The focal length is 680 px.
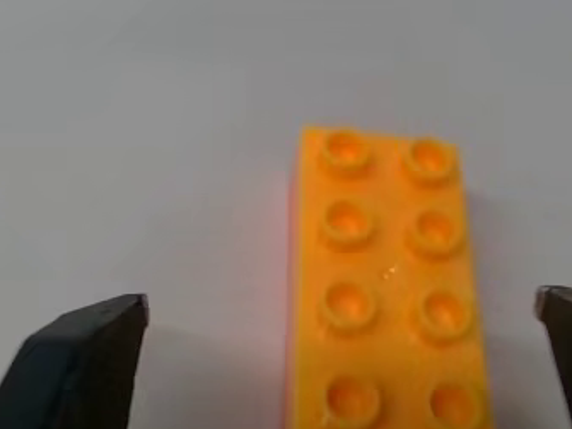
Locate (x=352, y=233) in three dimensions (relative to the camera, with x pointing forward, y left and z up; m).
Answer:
(0.122, -0.012, -0.004)

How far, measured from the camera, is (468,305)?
0.368 feet

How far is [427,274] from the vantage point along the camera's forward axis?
0.382ft

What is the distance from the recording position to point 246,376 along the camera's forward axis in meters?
0.120

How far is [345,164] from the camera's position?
4.90 inches

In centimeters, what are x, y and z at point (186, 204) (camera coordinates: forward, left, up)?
(14.1, 2.1, 0.2)

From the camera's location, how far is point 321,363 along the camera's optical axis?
0.346 ft

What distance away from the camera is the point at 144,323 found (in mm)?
94

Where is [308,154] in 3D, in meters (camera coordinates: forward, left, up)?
(0.129, -0.004, 0.011)

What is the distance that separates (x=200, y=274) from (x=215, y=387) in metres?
0.023

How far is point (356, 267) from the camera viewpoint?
0.380ft

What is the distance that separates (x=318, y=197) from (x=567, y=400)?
0.177ft

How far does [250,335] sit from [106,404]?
0.158 ft

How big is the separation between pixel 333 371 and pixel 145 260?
0.047 meters

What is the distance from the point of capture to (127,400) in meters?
0.088

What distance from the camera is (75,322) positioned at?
0.271 feet
